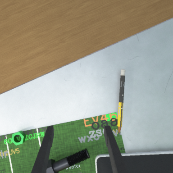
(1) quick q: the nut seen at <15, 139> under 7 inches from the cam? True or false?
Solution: false
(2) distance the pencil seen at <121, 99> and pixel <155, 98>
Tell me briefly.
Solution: Straight line: 2.2 inches.
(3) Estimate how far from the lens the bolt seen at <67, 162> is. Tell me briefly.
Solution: 9.8 inches.
